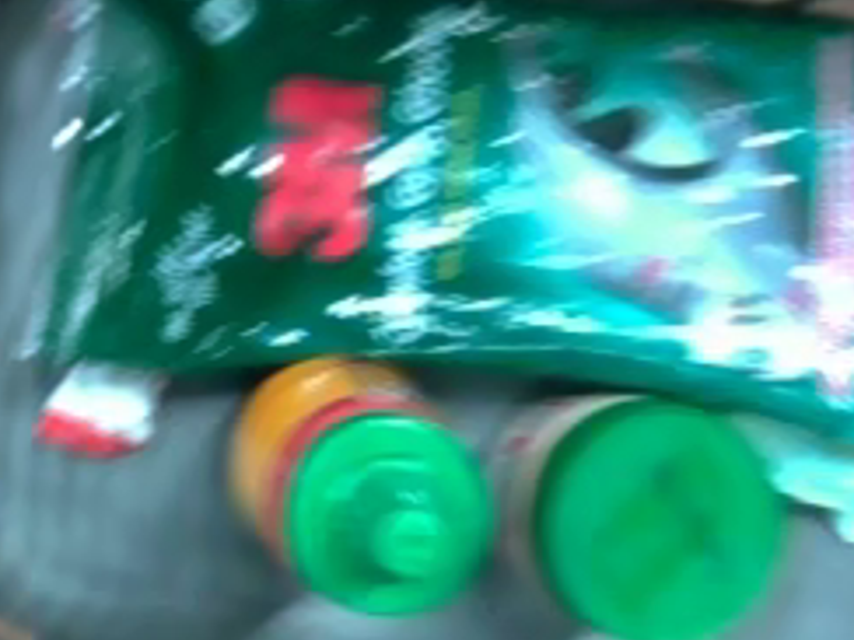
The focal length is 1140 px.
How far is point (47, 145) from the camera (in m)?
0.35
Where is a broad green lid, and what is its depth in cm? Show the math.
Position in the image: (386, 512)
Edge pixels: (285, 515), (491, 515)
Apparent size = 491 - 285 = 206 px
True size ≈ 5.1 cm
Distance from the camera = focal length * true size / apparent size = 1140 * 5.1 / 206 = 28.2 cm
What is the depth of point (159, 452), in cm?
37.0
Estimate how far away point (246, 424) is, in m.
0.33
